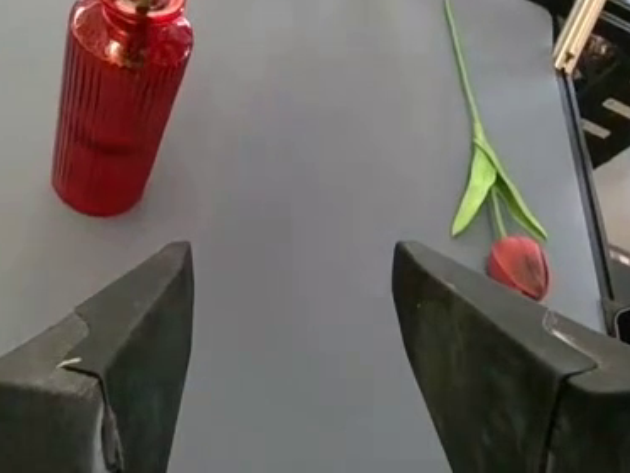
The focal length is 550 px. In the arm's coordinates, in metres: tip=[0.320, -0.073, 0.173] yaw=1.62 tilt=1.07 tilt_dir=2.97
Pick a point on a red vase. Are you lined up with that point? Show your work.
Red vase: pixel (127, 43)
Spot straight below the gripper: (122, 453)
Gap right in the image ≈ -0.038 m
Gap up in the image ≈ 0.118 m
Image right, in the arm's axes = (cos(yaw), sin(yaw)) = (cos(1.62), sin(1.62)) = (-0.049, 0.999)
Image up, in the arm's axes = (-sin(yaw), cos(yaw)) = (-0.999, -0.049)
Move = gap right × image right + gap up × image up = -0.038 × (-0.049, 0.999) + 0.118 × (-0.999, -0.049) = (-0.116, -0.044) m
Target = tip + move = (0.320, -0.073) + (-0.116, -0.044) = (0.204, -0.117) m
Distance to move = √((-0.116)² + (-0.044)²) = 0.124 m
Lined up (within 0.02 m)? 0.124 ≥ 0.02, so no
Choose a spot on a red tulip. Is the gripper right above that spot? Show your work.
Red tulip: pixel (517, 267)
Spot straight below the gripper: (122, 453)
Gap right in the image ≈ 0.228 m
Gap up in the image ≈ 0.116 m
Image right, in the arm's axes = (cos(yaw), sin(yaw)) = (cos(1.62), sin(1.62)) = (-0.049, 0.999)
Image up, in the arm's axes = (-sin(yaw), cos(yaw)) = (-0.999, -0.049)
Move = gap right × image right + gap up × image up = 0.228 × (-0.049, 0.999) + 0.116 × (-0.999, -0.049) = (-0.127, 0.222) m
Target = tip + move = (0.320, -0.073) + (-0.127, 0.222) = (0.193, 0.149) m
Distance to move = √((-0.127)² + 0.222²) = 0.256 m
Lined up (within 0.02 m)? 0.256 ≥ 0.02, so no
